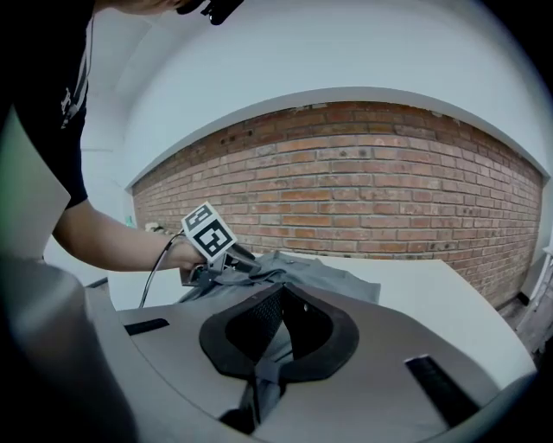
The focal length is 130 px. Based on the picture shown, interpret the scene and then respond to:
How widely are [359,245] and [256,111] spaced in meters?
0.776

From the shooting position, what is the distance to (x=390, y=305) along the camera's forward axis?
23.3 cm

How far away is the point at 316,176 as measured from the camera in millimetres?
551

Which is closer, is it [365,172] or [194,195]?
[365,172]

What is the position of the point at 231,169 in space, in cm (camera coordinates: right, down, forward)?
(-29.9, -29.5, 68.4)

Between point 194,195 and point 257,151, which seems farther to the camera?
point 194,195

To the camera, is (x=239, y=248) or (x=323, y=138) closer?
(x=239, y=248)

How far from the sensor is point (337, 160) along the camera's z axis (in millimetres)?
510

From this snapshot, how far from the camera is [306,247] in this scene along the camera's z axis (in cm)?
62.7

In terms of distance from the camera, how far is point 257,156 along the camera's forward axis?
2.031 feet

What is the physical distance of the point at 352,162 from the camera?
1.606ft

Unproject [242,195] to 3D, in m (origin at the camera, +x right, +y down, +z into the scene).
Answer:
(-0.227, -0.138, 0.691)

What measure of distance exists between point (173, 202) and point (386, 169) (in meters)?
1.492

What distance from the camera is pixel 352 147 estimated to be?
477 millimetres

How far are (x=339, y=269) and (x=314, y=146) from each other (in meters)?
0.512

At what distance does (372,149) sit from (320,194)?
303 mm

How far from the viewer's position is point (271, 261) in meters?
0.512

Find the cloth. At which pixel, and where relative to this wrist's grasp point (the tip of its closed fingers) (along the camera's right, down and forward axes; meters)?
(333, 279), offset (0.155, 0.121, 0.252)
